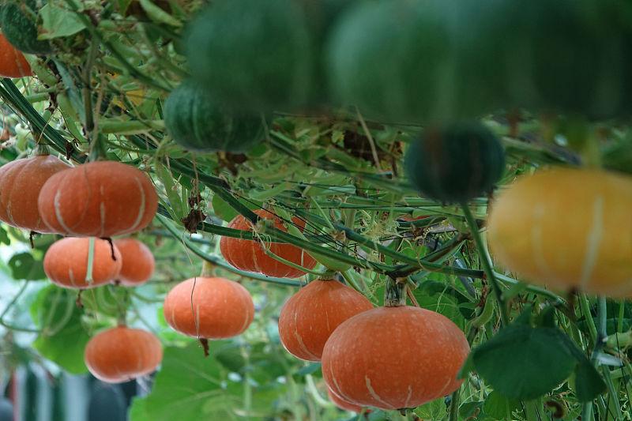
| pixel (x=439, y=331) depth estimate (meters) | 2.08 |
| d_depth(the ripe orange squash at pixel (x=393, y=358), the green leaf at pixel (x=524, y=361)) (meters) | 0.30 |
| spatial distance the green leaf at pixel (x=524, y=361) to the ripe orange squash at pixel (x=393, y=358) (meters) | 0.34 |
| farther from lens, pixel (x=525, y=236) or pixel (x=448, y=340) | pixel (x=448, y=340) |
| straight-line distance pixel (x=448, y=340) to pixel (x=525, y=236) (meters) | 0.77 |
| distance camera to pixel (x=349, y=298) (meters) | 2.39 |
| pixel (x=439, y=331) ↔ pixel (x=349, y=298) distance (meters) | 0.34 |
